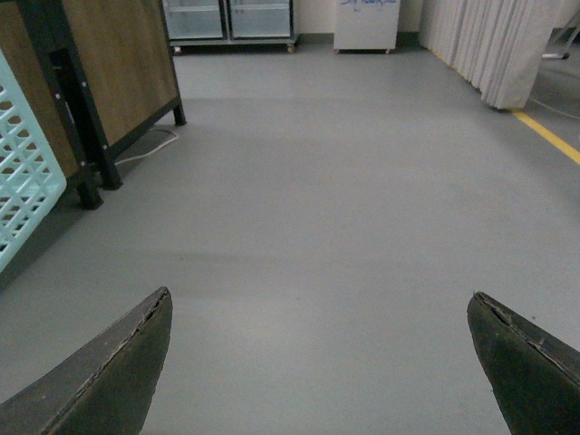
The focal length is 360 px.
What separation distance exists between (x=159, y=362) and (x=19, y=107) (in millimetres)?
339

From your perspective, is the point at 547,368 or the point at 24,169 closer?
the point at 547,368

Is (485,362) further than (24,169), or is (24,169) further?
(24,169)

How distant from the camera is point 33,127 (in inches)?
12.99

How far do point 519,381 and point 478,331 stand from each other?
1.6 centimetres

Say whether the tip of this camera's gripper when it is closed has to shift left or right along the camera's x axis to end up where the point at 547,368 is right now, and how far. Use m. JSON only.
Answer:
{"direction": "right", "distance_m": 0.044}

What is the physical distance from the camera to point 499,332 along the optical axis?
8.5 centimetres

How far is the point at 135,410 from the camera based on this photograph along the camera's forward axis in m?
0.08

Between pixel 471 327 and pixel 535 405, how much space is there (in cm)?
2.6

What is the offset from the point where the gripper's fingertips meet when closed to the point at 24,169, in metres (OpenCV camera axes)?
(-0.258, -0.072, 0.237)

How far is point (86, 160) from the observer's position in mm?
1087

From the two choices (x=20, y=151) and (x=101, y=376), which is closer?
(x=101, y=376)

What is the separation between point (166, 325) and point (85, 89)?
1197 mm

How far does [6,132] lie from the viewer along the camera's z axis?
321mm

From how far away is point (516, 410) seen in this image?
8.1 centimetres

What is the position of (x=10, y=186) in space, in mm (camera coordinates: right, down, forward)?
(-252, -32, 322)

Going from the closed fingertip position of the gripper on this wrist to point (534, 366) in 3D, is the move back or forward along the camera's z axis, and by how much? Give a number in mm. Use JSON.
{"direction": "back", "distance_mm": 25}

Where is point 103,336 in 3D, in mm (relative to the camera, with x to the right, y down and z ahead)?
(-40, 25, 77)

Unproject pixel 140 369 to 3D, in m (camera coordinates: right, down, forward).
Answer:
(-0.034, 0.033, 0.081)

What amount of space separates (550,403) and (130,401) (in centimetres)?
8.8

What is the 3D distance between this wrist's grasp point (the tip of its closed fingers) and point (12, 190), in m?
0.35

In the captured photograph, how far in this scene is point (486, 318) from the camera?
9.2 centimetres

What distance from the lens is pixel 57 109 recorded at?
3.194 feet

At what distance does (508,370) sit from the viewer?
8.3 cm

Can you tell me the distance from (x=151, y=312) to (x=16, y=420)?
0.03 metres
